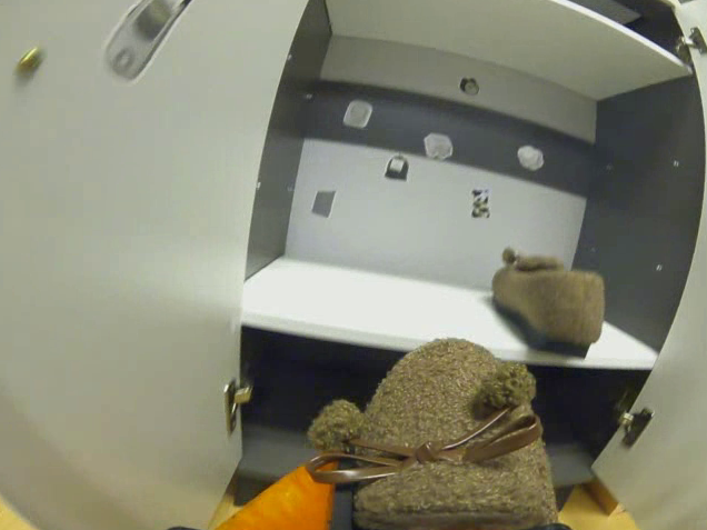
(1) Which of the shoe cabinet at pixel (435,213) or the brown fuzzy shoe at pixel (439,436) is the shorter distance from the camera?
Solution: The brown fuzzy shoe.
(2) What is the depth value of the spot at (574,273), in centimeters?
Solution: 29 cm.
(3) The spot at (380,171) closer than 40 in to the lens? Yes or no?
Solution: Yes.
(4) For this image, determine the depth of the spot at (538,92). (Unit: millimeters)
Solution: 517 mm.
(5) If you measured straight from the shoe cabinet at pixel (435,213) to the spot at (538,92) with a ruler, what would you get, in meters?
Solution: 0.34 m.
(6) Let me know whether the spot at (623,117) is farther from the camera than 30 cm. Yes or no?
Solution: Yes.
